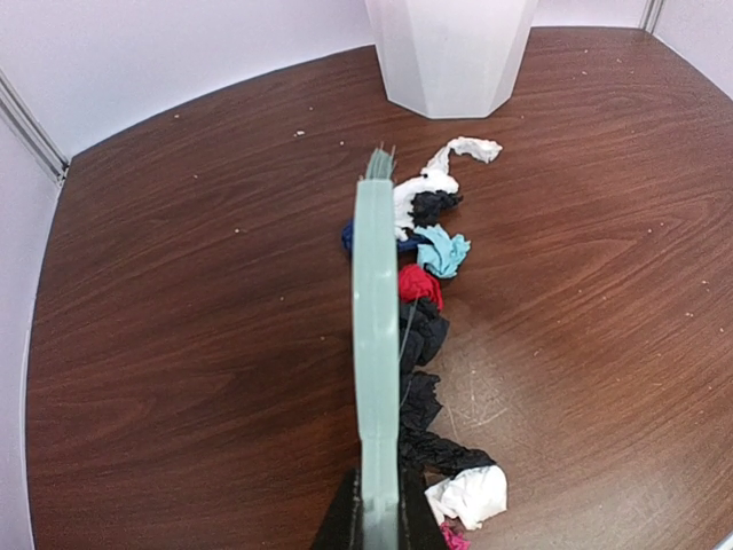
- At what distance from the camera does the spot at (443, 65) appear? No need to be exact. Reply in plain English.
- Close to 334mm.
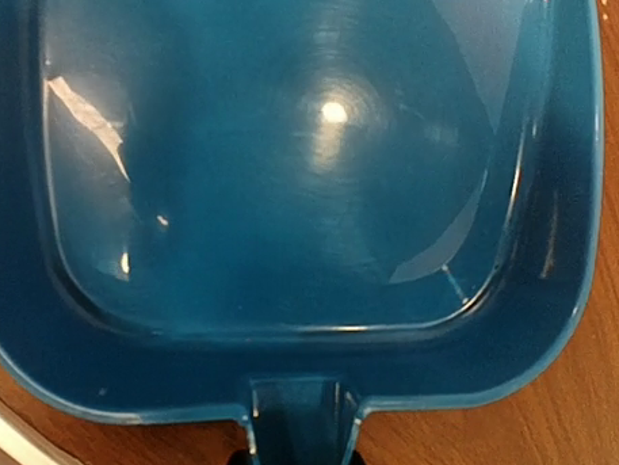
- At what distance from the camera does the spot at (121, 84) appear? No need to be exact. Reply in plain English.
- Close to 77mm.
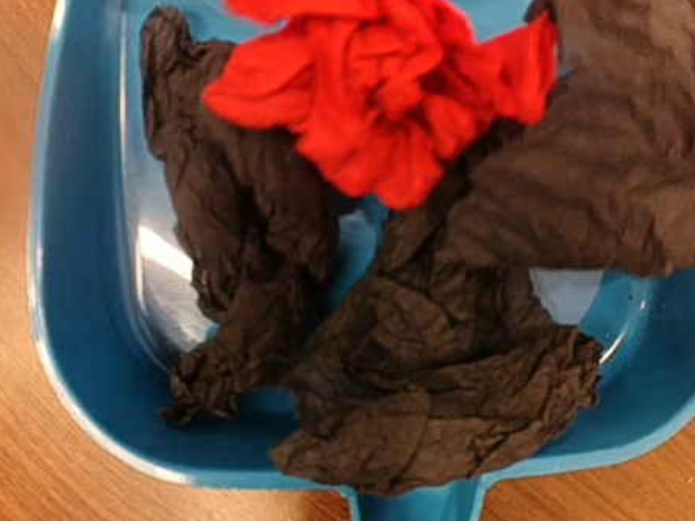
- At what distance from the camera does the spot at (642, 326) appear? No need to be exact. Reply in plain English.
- Close to 92mm.
